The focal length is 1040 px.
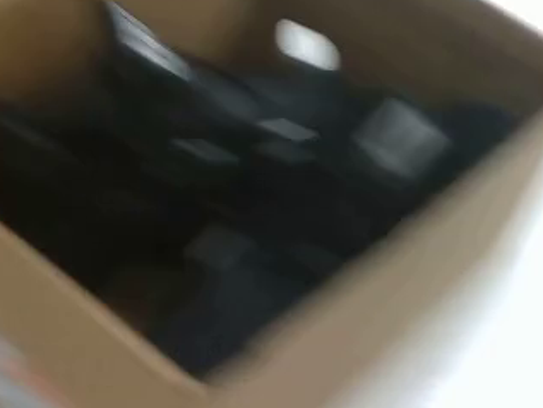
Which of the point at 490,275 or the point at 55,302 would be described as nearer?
the point at 55,302

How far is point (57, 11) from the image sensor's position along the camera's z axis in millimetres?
509

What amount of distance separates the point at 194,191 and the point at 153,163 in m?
0.028

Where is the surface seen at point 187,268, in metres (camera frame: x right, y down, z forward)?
(-0.042, 0.032, 0.524)

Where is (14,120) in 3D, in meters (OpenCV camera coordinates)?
(-0.108, -0.035, 0.445)

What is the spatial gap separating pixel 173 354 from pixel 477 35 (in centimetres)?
25.1

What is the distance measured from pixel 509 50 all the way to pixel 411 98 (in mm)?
76

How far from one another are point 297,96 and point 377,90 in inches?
2.69

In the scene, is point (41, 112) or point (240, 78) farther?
point (240, 78)

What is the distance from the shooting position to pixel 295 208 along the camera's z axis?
0.545 m

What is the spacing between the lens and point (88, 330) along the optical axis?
36.0cm

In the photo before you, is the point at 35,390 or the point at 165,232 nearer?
the point at 35,390

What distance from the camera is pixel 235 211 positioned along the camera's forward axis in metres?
0.545

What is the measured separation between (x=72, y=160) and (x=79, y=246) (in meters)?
0.042

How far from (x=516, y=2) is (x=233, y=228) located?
41.3cm

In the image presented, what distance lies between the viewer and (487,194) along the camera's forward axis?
48.1 cm

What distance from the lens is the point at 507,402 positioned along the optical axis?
0.530m

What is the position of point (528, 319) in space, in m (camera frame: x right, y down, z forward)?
(0.144, 0.065, 0.578)

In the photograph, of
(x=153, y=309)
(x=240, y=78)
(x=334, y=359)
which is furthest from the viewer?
(x=240, y=78)

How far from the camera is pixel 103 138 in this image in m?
0.490

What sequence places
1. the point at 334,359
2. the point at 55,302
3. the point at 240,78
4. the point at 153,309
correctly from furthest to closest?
the point at 240,78 → the point at 153,309 → the point at 334,359 → the point at 55,302

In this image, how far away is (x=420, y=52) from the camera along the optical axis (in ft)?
1.967

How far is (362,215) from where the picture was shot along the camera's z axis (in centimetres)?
50.5
